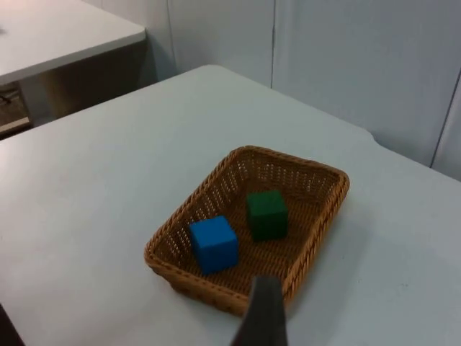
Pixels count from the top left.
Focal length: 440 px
Prompt: How wide is the green cube at (266, 208) where the fingers would close on it? Answer in a sentence.
Response: A gripper closing on the green cube at (266, 208) needs an opening of about 5.6 centimeters.

Prompt: Estimate the real-world distance between the blue cube at (215, 245) and the green cube at (266, 208). Answer in a sentence.
Response: The distance separating the blue cube at (215, 245) and the green cube at (266, 208) is roughly 9.8 centimeters.

